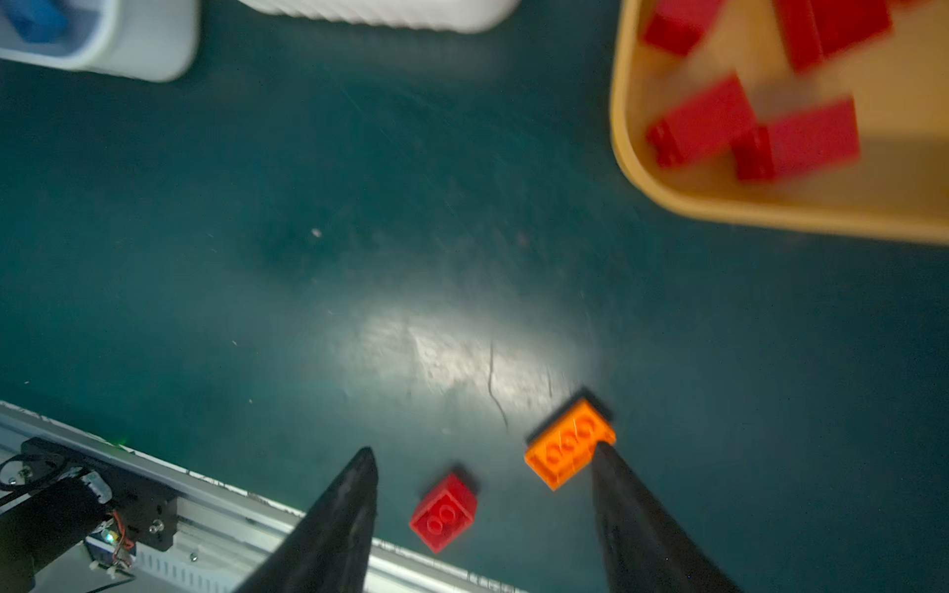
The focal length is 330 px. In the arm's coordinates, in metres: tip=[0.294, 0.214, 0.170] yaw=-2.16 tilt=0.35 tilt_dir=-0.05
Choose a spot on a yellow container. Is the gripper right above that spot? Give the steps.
Yellow container: pixel (667, 200)
Spot straight below the gripper: (514, 320)
Error right in the image ≈ 0.076 m
Error up in the image ≈ 0.076 m
Image right, in the arm's axes = (cos(yaw), sin(yaw)) = (cos(-2.16), sin(-2.16)) = (-0.556, -0.831)
Image up, in the arm's axes = (-sin(yaw), cos(yaw)) = (0.831, -0.556)
Move = error right × image right + error up × image up = 0.076 × (-0.556, -0.831) + 0.076 × (0.831, -0.556) = (0.021, -0.105) m
Target = tip + move = (0.294, 0.214) + (0.021, -0.105) = (0.315, 0.109) m
Length of the move = √(0.021² + (-0.105)²) = 0.107 m
Lined up (within 0.02 m)? 0.107 ≥ 0.02, so no
